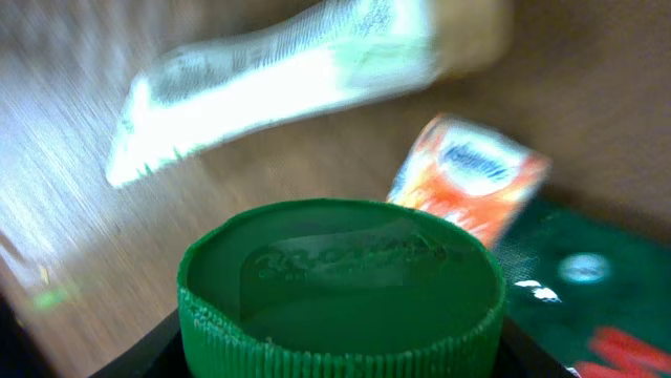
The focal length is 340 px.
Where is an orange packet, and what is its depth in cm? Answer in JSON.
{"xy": [472, 174], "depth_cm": 15.3}
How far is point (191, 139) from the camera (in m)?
0.174
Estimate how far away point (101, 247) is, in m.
0.253
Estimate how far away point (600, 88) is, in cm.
15.9
